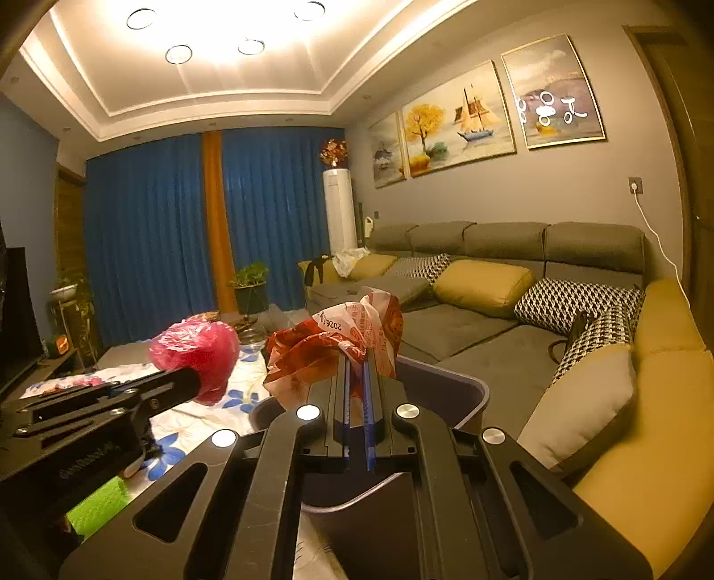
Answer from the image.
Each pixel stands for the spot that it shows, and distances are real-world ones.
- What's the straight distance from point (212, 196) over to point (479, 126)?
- 9.4ft
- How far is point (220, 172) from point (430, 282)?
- 8.9ft
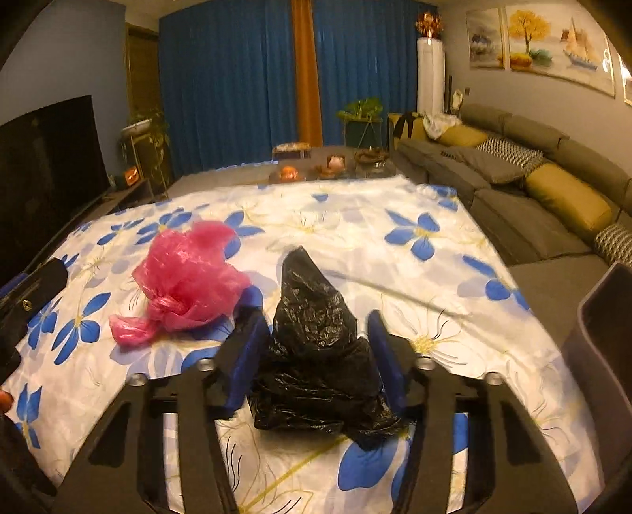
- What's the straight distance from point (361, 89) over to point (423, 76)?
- 2.7ft
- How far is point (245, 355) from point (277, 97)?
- 10.0ft
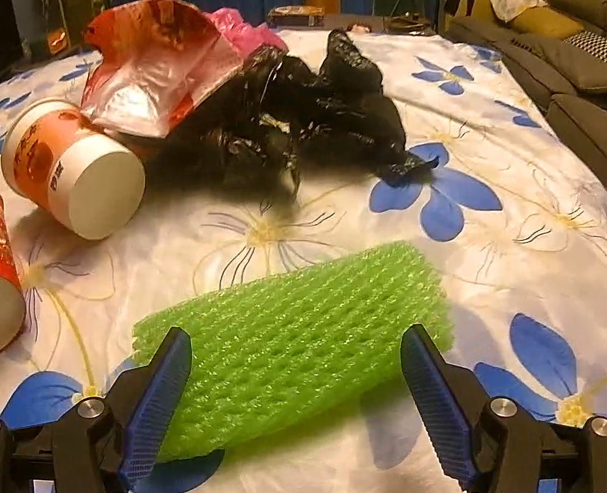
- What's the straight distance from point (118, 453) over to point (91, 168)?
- 0.5ft
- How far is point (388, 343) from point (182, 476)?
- 0.3ft
